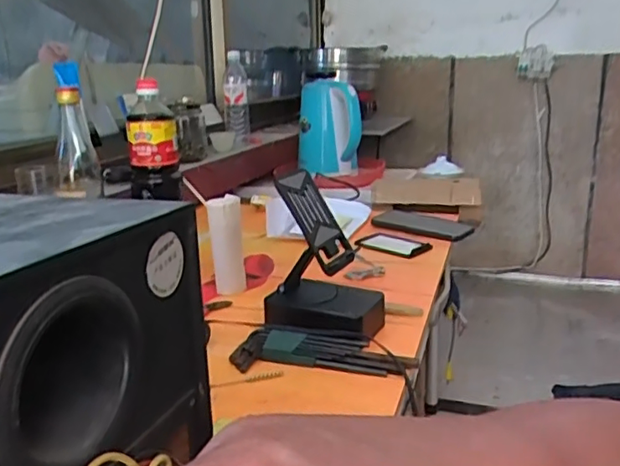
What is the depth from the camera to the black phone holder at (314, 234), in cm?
64.5
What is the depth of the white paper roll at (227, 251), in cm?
76.9
